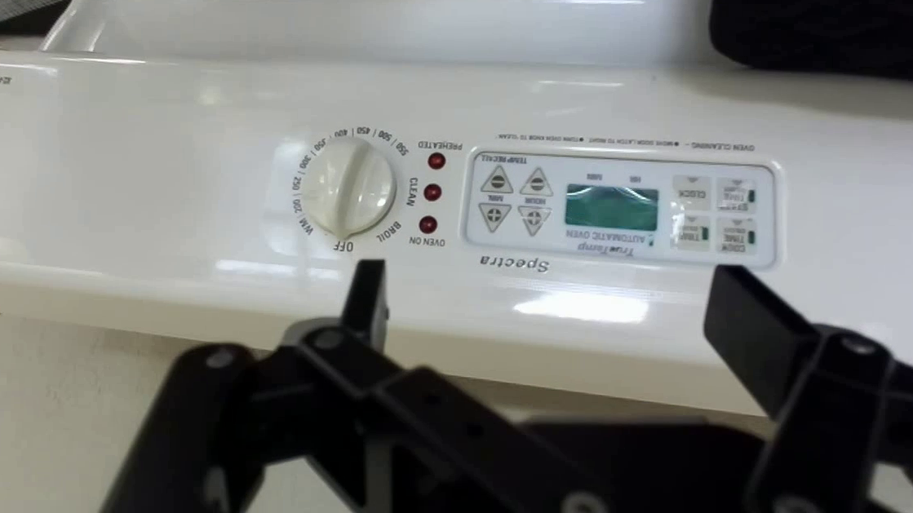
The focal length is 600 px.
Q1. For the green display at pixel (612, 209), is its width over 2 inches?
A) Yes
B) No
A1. B

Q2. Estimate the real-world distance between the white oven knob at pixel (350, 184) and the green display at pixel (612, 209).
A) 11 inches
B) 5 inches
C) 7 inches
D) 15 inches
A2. B

